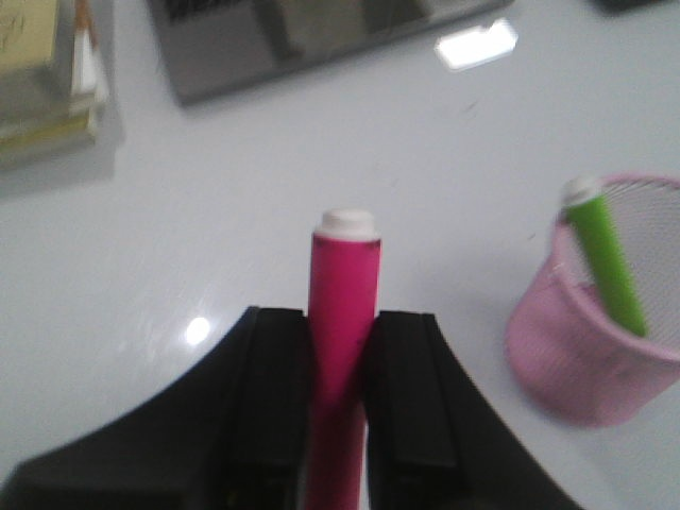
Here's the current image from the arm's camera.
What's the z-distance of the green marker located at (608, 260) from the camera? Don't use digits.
Twenty-three centimetres

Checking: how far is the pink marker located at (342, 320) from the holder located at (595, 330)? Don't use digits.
Fifteen centimetres

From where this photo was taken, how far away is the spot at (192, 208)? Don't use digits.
Thirty-six centimetres

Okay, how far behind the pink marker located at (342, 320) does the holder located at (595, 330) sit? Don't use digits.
Ten centimetres

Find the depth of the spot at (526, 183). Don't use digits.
Thirty-seven centimetres

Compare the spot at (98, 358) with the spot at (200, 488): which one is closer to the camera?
The spot at (200, 488)

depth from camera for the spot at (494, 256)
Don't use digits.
Thirty-three centimetres

